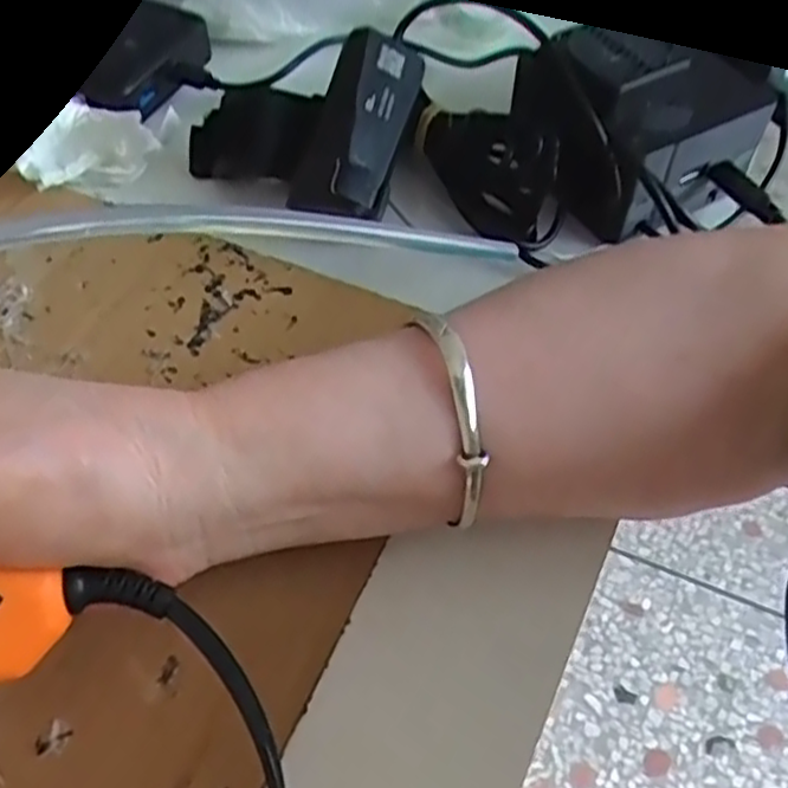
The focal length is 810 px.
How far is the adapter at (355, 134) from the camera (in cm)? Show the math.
Edge pixels: (388, 36), (331, 214)
Real span ≈ 7.1 cm
Apparent span = √((388 − 331)² + (214 − 36)²) = 187 px
Distance = focal length × real span ÷ apparent span = 810 × 7.1 ÷ 187 = 30.8 cm
